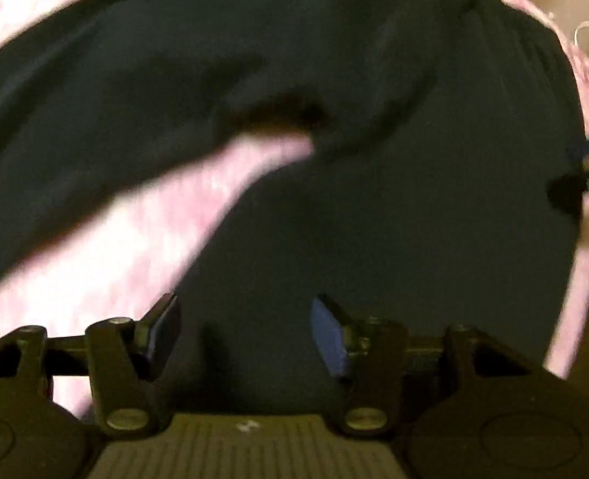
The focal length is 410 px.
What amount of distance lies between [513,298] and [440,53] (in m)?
0.18

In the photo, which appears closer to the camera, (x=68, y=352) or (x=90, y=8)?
(x=68, y=352)

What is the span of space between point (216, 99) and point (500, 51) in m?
0.24

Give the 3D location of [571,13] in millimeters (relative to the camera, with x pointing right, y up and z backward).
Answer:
(717, 541, -724)

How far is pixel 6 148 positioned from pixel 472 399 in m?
0.28

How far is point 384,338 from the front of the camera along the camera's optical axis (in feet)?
0.33

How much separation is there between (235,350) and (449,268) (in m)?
0.12

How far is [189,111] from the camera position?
0.24 metres

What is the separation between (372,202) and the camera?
22.7 centimetres

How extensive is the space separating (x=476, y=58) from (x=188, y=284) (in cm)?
27.4

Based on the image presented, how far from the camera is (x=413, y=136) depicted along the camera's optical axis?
0.802 feet

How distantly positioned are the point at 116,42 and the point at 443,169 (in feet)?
0.80

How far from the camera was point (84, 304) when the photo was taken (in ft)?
0.65

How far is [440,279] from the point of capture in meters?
0.22

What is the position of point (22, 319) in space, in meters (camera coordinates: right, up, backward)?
(-0.151, -0.047, -0.188)

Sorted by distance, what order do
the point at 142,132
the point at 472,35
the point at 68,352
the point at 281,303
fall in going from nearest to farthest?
the point at 68,352 → the point at 281,303 → the point at 142,132 → the point at 472,35

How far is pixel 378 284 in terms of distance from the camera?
0.21 m

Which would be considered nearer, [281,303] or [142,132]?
[281,303]

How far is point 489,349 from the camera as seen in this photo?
92 millimetres

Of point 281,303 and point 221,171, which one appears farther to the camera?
point 221,171

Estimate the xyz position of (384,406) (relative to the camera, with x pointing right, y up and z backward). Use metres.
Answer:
(0.017, -0.031, -0.071)

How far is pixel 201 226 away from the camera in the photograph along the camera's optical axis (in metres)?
0.22

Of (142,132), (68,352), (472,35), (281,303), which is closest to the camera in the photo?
(68,352)
